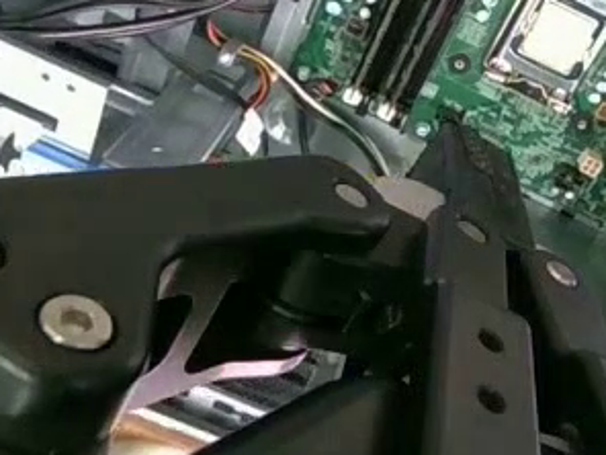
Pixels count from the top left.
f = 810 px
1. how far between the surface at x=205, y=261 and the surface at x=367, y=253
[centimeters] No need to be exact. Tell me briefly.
Somewhere around 3 centimetres.
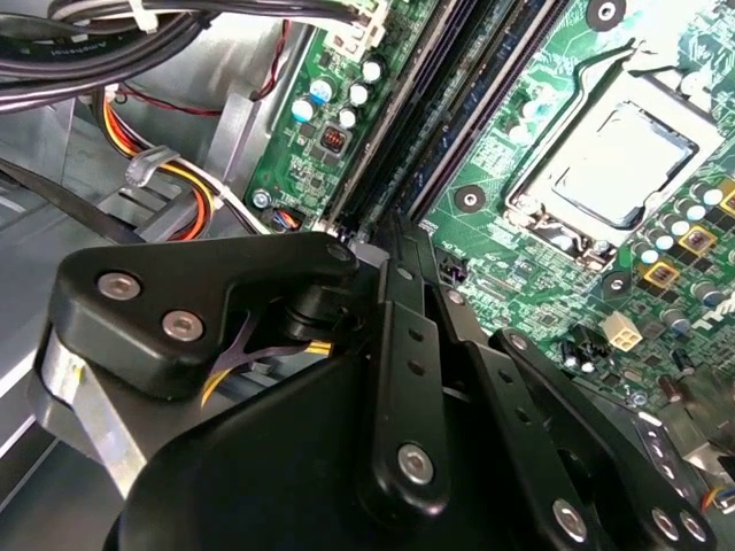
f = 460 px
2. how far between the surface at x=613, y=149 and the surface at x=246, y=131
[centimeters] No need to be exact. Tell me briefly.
Somewhere around 14 centimetres.
